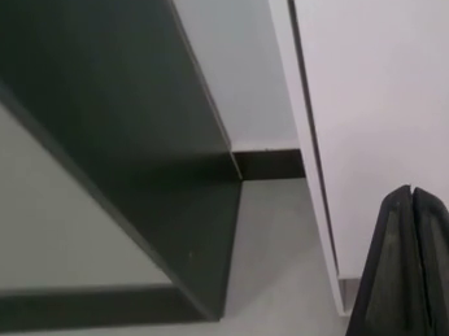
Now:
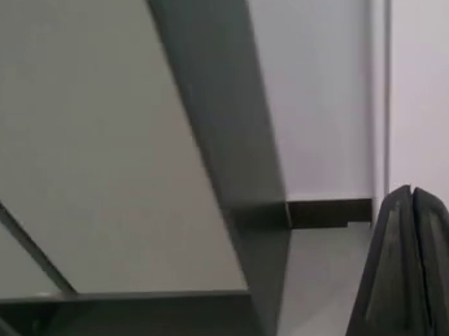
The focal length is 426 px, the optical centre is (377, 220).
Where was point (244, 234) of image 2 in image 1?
[158, 223]
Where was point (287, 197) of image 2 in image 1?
[231, 148]
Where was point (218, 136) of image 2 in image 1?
[87, 112]
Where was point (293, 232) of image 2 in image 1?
[244, 185]
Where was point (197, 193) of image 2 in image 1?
[71, 191]
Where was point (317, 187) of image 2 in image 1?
[268, 133]
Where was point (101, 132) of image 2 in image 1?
out of view
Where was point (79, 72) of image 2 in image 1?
out of view
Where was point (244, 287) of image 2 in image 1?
[170, 279]
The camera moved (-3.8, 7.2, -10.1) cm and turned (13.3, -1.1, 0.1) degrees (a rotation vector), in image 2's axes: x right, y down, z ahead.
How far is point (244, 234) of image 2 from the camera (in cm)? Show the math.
Same point in image 1: (158, 223)
Lens distortion: small
Corrected for the turn = (158, 223) rotated by (-13.3, 1.1, -0.1) degrees = (162, 324)
Shift in y = 324 - 234 = 90 px
Pixels from centre = 324 - 220 = 104 px
Depth = (focal length * move down - pixels from centre * move ahead) / shift = (426 * 7.2 - 104 * (-10.1)) / 90 = (3067.2 - (-1050.4)) / 90 = 4117.6 / 90 = 45.8 cm
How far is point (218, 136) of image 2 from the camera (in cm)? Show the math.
Same point in image 1: (87, 112)
Lens distortion: small
Corrected for the turn = (87, 112) rotated by (-13.3, 1.1, -0.1) degrees = (107, 214)
Shift in x = 107 - 218 = -111 px
Pixels from centre = 107 - 377 = -270 px
Depth = (focal length * move right - pixels from centre * move ahead) / shift = (426 * (-3.8) - (-270) * (-10.1)) / (-111) = (-1618.8 - 2727) / (-111) = -4345.8 / (-111) = 39.2 cm
